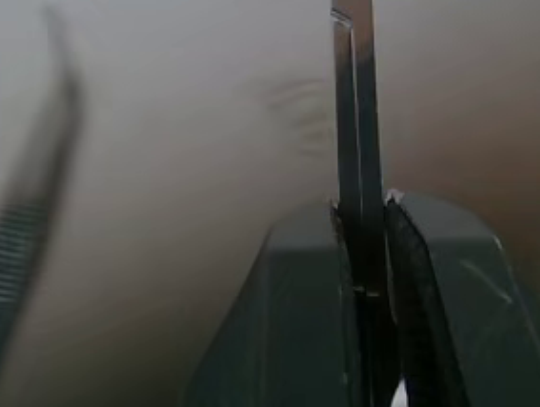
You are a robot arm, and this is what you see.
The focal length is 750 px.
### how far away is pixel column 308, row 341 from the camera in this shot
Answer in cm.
7 centimetres

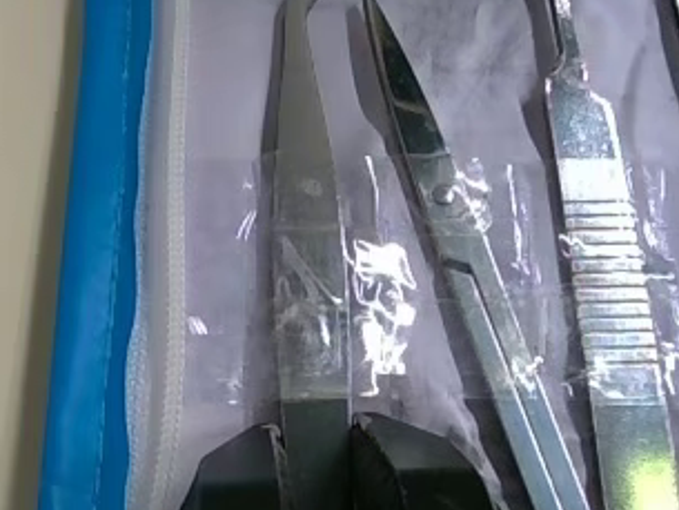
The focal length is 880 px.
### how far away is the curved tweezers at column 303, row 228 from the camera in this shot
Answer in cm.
12 centimetres

